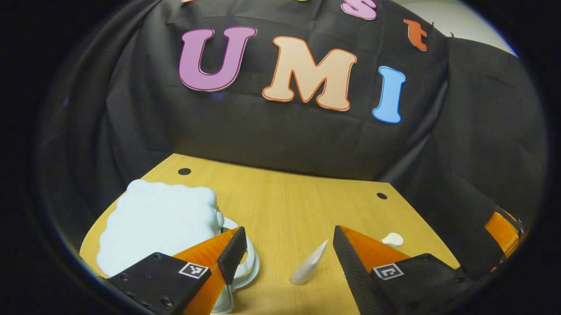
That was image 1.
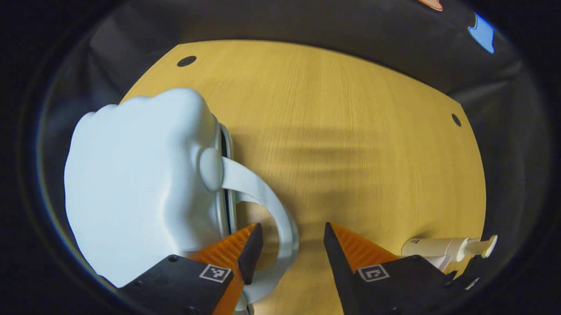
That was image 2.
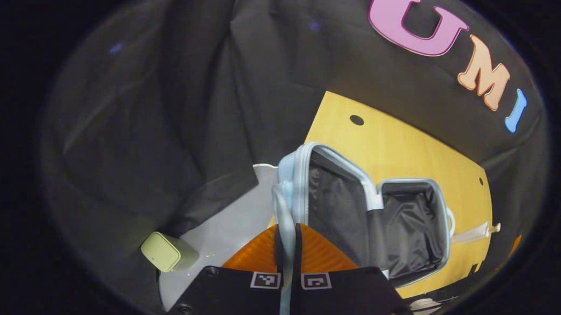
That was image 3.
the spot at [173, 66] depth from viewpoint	13.2 inches.
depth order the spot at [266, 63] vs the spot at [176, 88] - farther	The spot at [266, 63].
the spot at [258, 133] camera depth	35.1 inches.
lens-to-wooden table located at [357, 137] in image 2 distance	11.6 inches.
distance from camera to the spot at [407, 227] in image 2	9.2 inches.
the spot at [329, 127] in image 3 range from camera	20.2 inches.
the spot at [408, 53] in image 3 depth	12.7 inches.
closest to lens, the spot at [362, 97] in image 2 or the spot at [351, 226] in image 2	The spot at [351, 226] in image 2.
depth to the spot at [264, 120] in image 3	31.8 inches.
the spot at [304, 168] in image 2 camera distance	10.5 inches.
